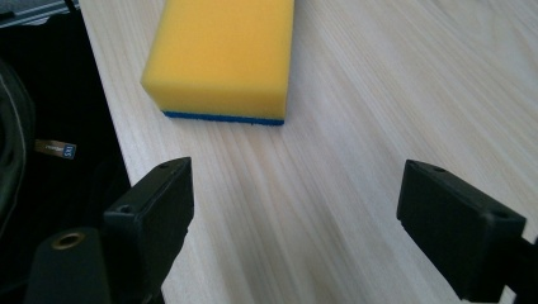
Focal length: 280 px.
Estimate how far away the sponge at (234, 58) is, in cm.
13.8
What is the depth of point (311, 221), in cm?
14.0
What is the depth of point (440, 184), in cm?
7.6
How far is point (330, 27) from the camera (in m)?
0.182
